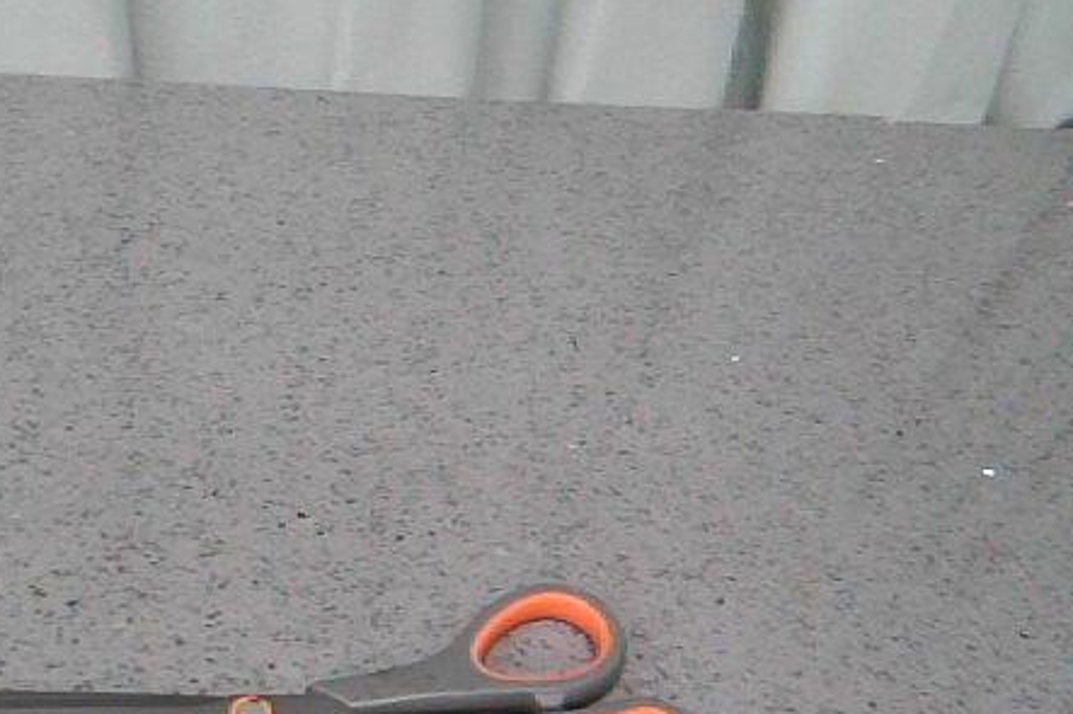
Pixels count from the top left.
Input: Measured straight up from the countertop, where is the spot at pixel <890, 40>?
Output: Approx. 4.1 centimetres
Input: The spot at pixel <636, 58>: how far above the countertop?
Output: Approx. 2.4 centimetres
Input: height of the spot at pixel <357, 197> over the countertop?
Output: Approx. 0.0 centimetres
